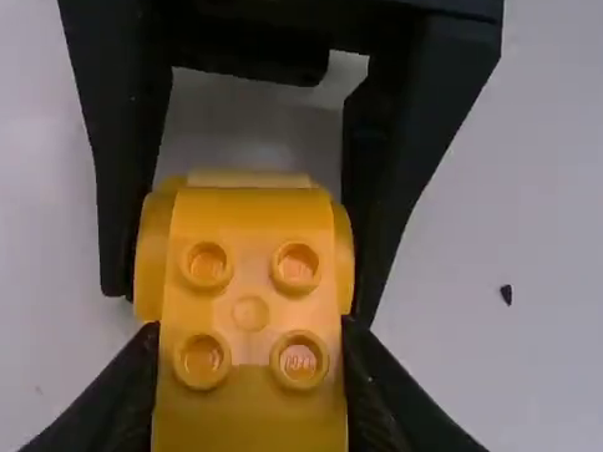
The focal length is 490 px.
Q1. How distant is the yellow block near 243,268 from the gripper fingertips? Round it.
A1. The yellow block near 243,268 is 2 centimeters away.

